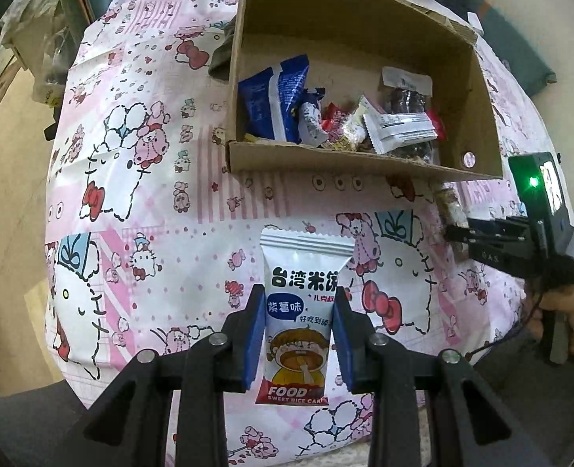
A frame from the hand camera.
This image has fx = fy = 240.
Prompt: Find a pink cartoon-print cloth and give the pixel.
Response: [145, 199]

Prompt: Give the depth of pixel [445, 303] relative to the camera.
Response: The z-distance from the camera to pixel [445, 303] is 22.8 cm.

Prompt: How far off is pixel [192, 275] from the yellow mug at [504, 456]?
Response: I'd need a view that shows the yellow mug, and this one doesn't.

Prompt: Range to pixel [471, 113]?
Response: The distance from the camera to pixel [471, 113] is 20.9 cm.

